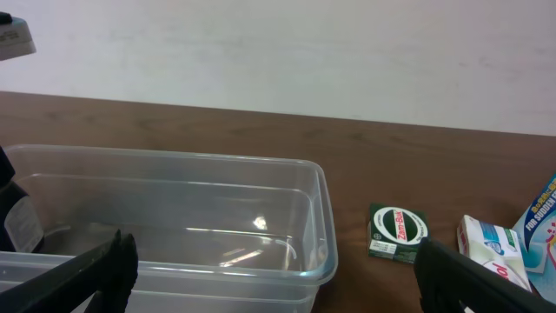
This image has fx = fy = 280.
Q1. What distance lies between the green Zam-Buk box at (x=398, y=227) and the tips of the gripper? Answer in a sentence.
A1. The gap between the jaw tips and the green Zam-Buk box at (x=398, y=227) is about 248mm.

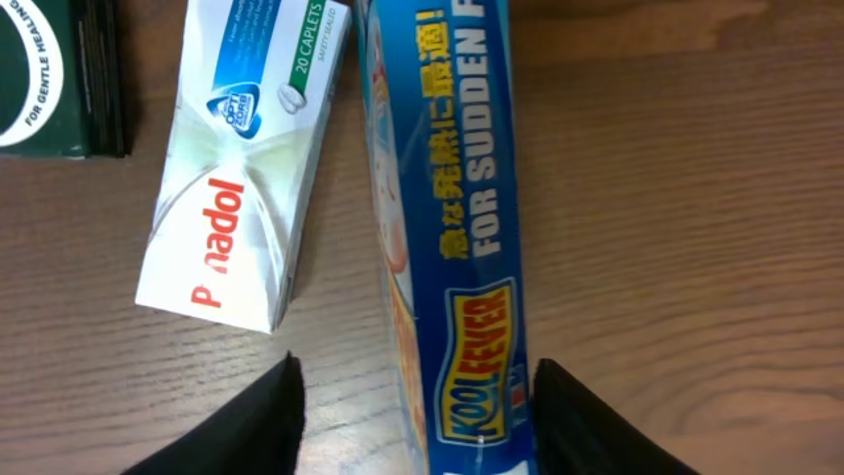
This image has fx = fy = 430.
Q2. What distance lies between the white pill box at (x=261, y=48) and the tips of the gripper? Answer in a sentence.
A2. The gap between the jaw tips and the white pill box at (x=261, y=48) is about 116mm.

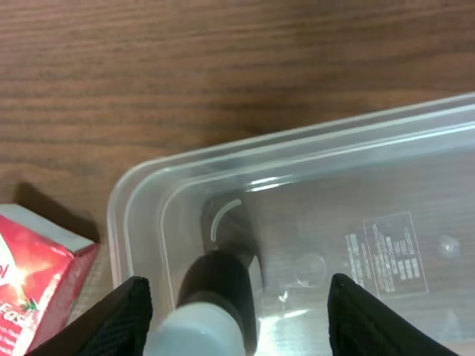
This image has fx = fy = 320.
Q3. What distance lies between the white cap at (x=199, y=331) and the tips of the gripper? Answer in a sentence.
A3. The gap between the jaw tips and the white cap at (x=199, y=331) is about 14mm.

